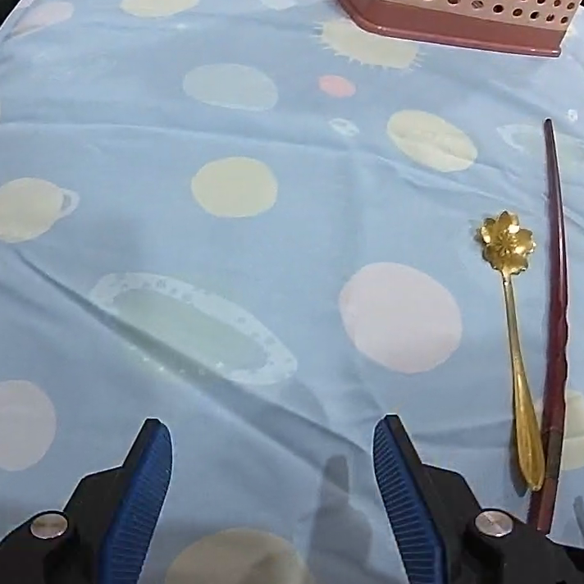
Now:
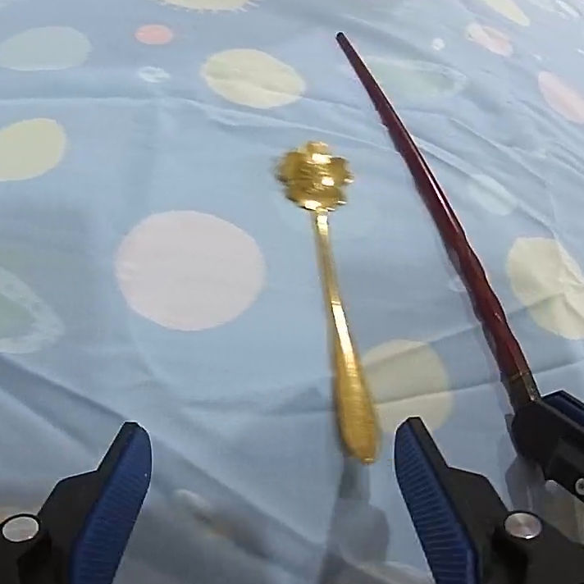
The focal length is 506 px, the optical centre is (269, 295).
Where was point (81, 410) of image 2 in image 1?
[321, 440]
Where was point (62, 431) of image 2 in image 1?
[302, 459]
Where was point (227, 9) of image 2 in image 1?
[395, 67]
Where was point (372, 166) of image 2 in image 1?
[536, 234]
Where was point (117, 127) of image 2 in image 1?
[321, 176]
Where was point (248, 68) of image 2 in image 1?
[426, 130]
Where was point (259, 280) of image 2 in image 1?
[459, 331]
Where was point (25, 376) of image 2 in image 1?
[260, 407]
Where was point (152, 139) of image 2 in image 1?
[355, 192]
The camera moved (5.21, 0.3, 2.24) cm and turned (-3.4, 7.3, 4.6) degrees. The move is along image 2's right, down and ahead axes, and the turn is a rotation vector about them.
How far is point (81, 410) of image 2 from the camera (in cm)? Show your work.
In image 1: (321, 440)
Lens distortion: too large to triangulate
Depth by eye ≈ 13.6 cm
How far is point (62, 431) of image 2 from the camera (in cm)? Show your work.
In image 1: (302, 459)
Lens distortion: too large to triangulate
Depth by eye ≈ 13.2 cm
